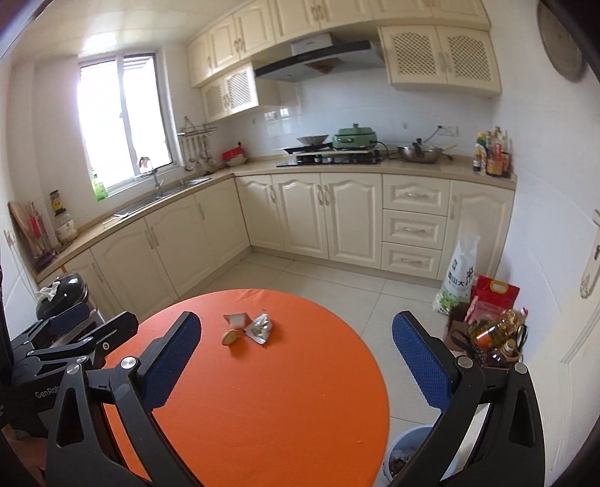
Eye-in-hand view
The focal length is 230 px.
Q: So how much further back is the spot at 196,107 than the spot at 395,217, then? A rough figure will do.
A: 0.7 metres
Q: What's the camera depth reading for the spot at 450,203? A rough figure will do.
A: 1.1 metres
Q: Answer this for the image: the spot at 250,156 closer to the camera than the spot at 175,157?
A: No
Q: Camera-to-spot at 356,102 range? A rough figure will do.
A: 1.6 metres
